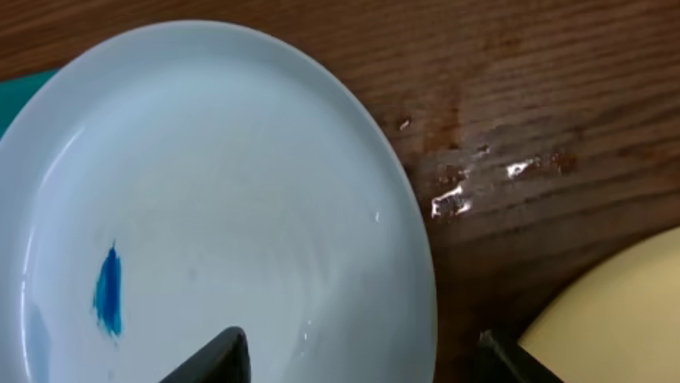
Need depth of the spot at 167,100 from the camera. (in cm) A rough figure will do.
The spot at 167,100 sits about 19 cm away.

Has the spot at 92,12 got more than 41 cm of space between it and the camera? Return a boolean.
false

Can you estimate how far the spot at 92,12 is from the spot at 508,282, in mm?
Around 214 mm, point to point.

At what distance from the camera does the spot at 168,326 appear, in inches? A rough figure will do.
It's about 7 in away.

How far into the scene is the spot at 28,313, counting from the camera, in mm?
The depth is 194 mm.

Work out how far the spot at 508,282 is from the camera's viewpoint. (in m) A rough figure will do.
The camera is 0.16 m from the spot at 508,282.

